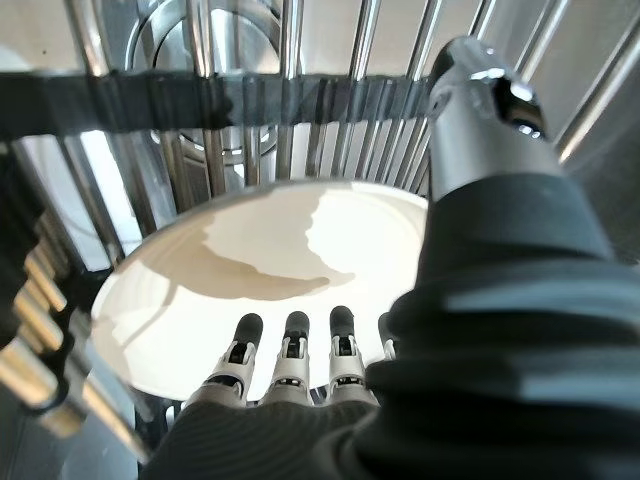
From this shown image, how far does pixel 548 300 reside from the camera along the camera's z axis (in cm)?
4.6

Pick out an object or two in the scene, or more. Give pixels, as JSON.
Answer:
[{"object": "rack bars", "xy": [200, 95]}, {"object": "plate", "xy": [271, 259]}]

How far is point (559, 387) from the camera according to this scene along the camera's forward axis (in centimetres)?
4.1
